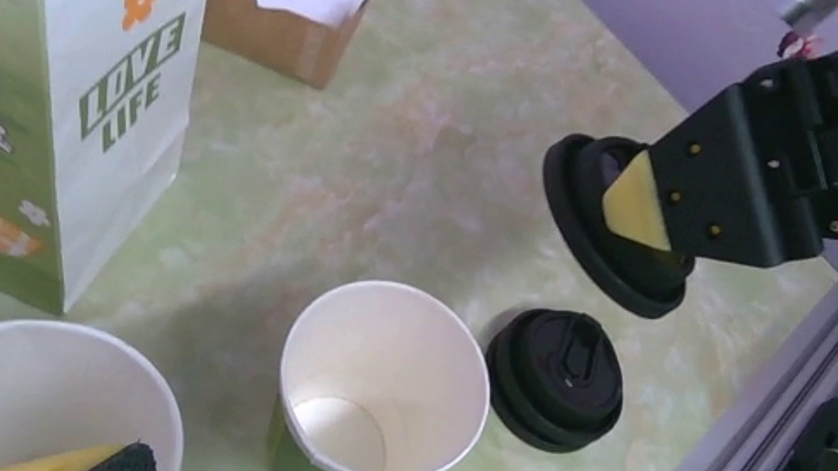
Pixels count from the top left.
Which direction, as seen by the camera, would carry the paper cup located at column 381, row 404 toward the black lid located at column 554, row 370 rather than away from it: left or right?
right
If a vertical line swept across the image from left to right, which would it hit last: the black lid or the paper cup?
the black lid
